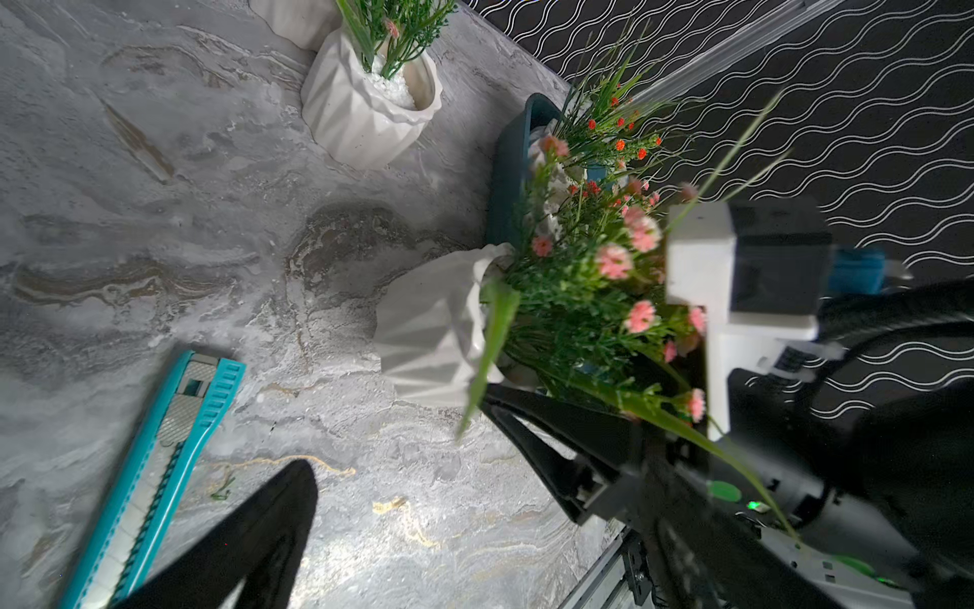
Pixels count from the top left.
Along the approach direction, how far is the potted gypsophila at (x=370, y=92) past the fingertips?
21.1cm
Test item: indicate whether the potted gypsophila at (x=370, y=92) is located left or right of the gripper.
left
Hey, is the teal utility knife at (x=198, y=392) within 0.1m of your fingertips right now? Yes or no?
no
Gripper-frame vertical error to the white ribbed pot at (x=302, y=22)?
up: 14.5cm
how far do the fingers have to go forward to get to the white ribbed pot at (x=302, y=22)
28.1cm
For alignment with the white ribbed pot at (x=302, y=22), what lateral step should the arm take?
left: 14.6cm
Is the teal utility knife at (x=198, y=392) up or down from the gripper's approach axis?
down
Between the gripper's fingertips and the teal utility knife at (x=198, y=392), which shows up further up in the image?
the teal utility knife at (x=198, y=392)
